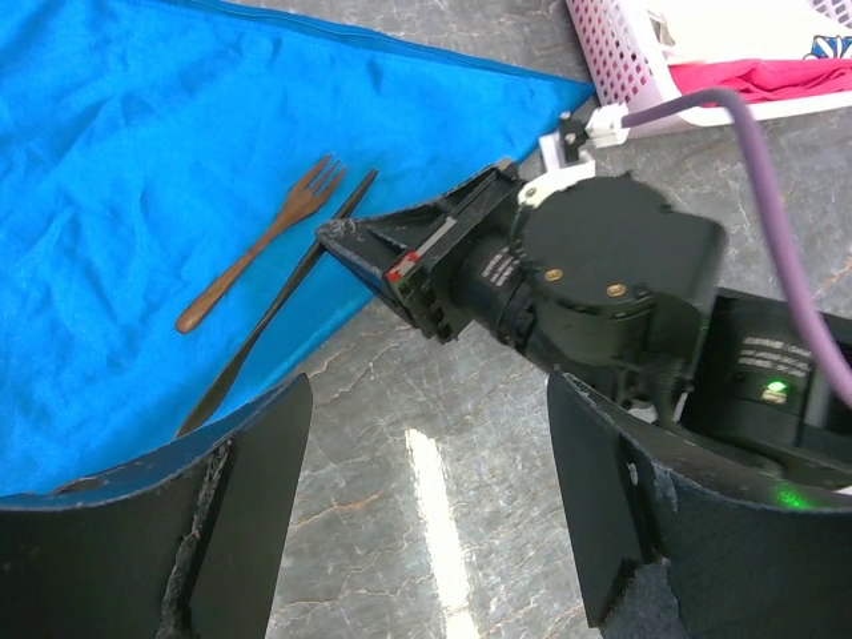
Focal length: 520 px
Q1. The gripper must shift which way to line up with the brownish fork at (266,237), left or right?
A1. Looks like left.

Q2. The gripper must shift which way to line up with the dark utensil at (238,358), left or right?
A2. Looks like left.

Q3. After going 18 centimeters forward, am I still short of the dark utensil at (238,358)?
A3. no

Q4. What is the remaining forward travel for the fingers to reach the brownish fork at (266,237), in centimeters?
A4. I'd say 19.6 centimeters.

